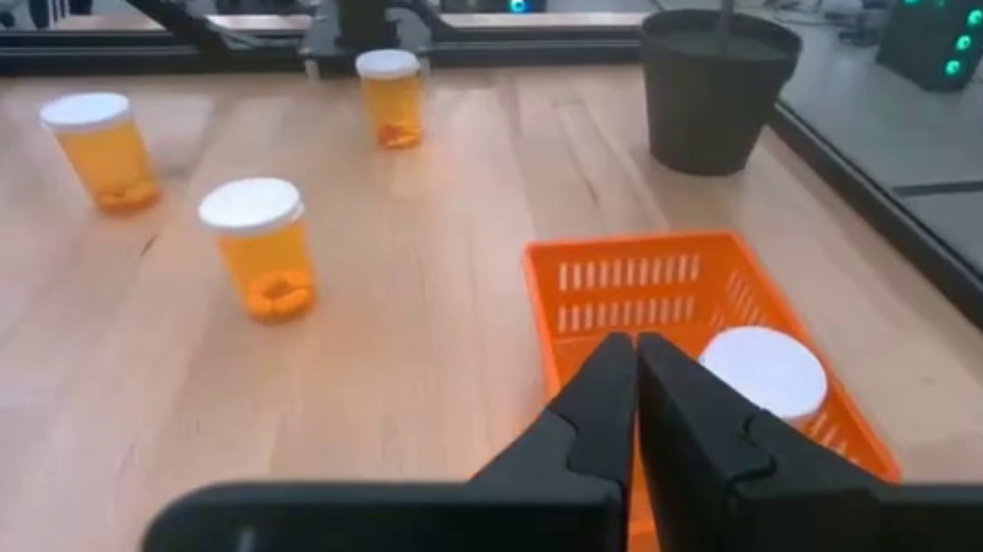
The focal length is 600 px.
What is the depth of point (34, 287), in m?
0.325
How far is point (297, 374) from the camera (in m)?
0.291
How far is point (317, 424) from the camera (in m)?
0.269
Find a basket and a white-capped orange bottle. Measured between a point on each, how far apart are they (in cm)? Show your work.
Basket: at (676, 284), depth ≈ 31.8 cm
White-capped orange bottle: at (251, 210), depth ≈ 29.1 cm
Offset in the image plane ≈ 21.5 cm
Depth offset = 31.8 - 29.1 = 2.7 cm
Total distance = √(offset in the image plane² + depth offset²) = √(21.5² + 2.7²) = 21.7 cm
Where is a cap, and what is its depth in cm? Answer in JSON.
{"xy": [87, 111], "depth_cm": 35.4}
